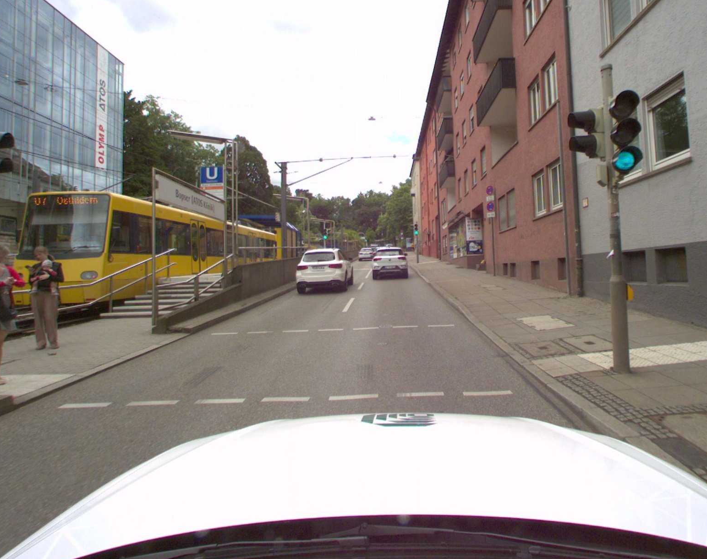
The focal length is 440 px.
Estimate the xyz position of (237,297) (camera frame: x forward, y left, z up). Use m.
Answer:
(13.33, 3.31, -0.48)

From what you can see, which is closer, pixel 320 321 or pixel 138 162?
pixel 320 321

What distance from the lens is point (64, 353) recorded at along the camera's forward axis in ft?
25.2

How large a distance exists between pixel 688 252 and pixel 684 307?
32.2 inches

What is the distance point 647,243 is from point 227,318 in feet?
29.7

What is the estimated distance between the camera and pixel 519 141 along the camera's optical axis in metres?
14.1

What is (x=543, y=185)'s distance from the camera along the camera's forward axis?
12.4 metres

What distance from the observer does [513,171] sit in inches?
587

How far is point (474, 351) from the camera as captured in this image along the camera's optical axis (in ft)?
21.6

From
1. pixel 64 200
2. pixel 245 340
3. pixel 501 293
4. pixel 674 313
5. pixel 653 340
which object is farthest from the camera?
pixel 64 200

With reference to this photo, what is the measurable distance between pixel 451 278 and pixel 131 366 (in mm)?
14466

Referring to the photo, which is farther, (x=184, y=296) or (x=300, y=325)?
(x=184, y=296)

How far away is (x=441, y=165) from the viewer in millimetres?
30360

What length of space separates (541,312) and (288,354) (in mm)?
5232

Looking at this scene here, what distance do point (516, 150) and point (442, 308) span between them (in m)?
6.90

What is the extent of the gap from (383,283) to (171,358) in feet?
42.9

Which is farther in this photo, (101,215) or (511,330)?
(101,215)

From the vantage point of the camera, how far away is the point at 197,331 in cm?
938

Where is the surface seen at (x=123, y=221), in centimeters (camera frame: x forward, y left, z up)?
(1353, 664, 171)

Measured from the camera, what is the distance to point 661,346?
5525mm

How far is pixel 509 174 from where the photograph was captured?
15447mm

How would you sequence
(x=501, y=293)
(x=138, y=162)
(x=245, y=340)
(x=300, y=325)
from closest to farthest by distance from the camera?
(x=245, y=340) < (x=300, y=325) < (x=501, y=293) < (x=138, y=162)

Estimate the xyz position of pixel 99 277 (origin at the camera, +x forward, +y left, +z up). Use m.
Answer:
(12.48, 6.66, 0.11)
